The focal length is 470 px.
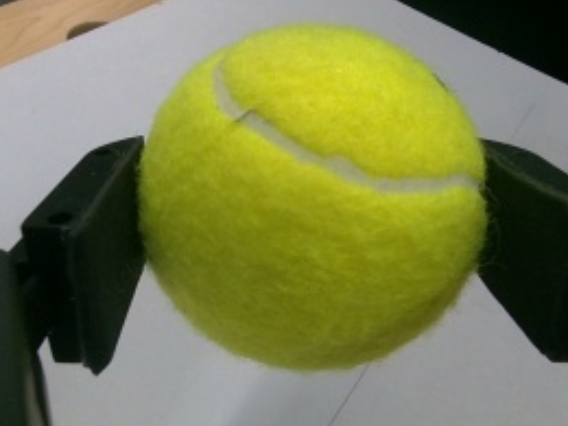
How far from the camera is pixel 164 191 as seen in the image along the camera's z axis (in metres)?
0.09

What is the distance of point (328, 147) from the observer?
0.251ft

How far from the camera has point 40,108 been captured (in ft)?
0.97

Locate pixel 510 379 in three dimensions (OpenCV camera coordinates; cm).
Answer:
(11.4, 8.3, 23.9)

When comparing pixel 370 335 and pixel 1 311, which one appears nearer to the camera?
pixel 1 311

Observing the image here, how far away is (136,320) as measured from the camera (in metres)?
0.22

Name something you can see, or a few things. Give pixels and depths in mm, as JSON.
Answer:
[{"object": "tennis ball", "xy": [315, 197], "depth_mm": 75}]

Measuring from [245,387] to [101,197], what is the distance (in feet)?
0.50

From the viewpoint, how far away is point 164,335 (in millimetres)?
218

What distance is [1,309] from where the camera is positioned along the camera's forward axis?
6.3 centimetres

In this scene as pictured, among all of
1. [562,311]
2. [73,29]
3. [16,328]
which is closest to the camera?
[16,328]

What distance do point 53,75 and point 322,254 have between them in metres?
0.31

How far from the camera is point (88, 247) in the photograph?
0.07 metres

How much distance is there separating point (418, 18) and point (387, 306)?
453 millimetres

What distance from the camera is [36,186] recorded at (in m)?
0.26

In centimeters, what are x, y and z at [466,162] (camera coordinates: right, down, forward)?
(3.3, -0.9, 8.6)

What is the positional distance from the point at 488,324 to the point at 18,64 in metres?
0.34

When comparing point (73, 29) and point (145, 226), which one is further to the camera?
point (73, 29)
